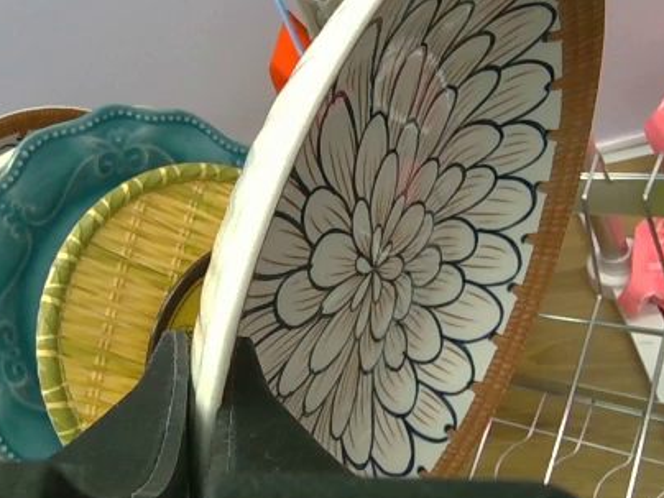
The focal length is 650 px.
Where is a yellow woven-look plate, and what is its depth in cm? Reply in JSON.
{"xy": [150, 227], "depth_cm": 31.5}
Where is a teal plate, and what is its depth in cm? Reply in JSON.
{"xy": [66, 165], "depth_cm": 31.1}
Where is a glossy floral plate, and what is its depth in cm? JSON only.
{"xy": [398, 214], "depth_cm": 20.4}
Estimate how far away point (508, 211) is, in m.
0.244
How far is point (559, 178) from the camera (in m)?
0.241
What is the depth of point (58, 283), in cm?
28.1
